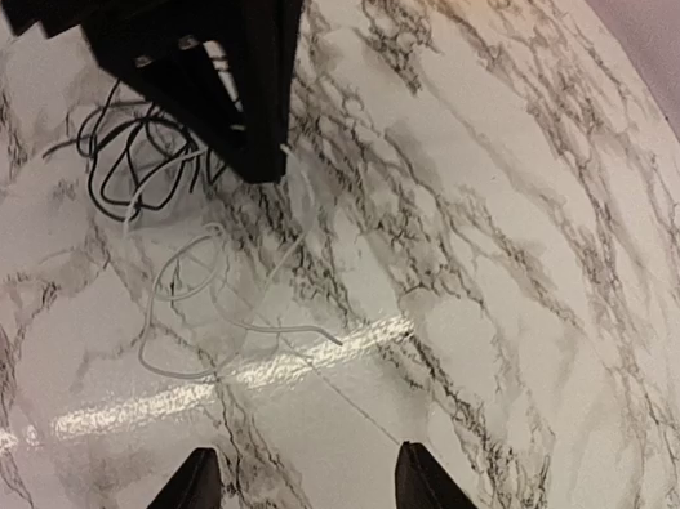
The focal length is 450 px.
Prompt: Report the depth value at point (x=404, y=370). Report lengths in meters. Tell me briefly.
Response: Along the camera's viewing axis, point (x=404, y=370) is 0.233 meters out.

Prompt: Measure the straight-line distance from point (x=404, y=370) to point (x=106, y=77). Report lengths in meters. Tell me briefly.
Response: Measured point to point, point (x=404, y=370) and point (x=106, y=77) are 0.257 meters apart.

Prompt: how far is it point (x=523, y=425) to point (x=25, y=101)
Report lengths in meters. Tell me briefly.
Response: Measured point to point, point (x=523, y=425) and point (x=25, y=101) are 0.374 meters apart.

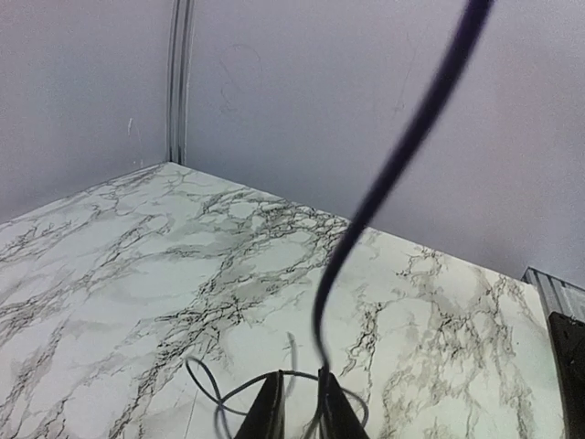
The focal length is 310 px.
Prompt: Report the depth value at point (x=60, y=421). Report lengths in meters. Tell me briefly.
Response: Along the camera's viewing axis, point (x=60, y=421) is 0.136 meters out.

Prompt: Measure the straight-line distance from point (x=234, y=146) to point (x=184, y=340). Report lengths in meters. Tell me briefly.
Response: Measured point to point, point (x=234, y=146) and point (x=184, y=340) are 0.432 meters apart.

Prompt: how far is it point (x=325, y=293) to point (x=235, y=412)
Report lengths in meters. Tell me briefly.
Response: Measured point to point, point (x=325, y=293) and point (x=235, y=412) are 0.153 meters apart.

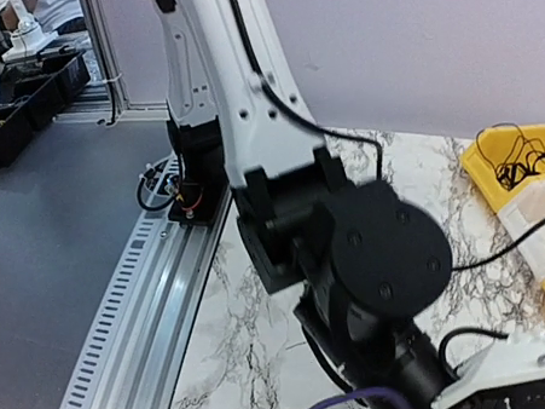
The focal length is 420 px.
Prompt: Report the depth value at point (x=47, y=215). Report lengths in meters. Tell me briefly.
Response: Along the camera's viewing axis, point (x=47, y=215) is 0.610 meters out.

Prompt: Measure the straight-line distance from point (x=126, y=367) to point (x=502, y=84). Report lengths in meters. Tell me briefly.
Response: Measured point to point, point (x=126, y=367) and point (x=502, y=84) are 0.753 meters apart.

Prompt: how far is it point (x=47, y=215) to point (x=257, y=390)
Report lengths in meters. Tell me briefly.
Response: Measured point to point, point (x=47, y=215) and point (x=257, y=390) are 0.442 meters apart.

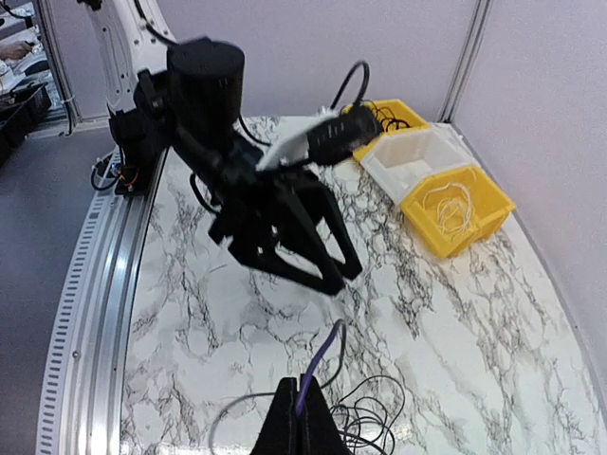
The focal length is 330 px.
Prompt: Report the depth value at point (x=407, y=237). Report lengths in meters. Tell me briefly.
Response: Along the camera's viewing axis, point (x=407, y=237) is 0.521 meters out.

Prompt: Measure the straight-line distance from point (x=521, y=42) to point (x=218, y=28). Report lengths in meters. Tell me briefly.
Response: Measured point to point, point (x=521, y=42) and point (x=218, y=28) are 0.665 meters apart.

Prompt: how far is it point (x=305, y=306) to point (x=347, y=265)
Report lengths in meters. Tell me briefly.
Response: Measured point to point, point (x=305, y=306) and point (x=347, y=265) are 0.177 meters apart.

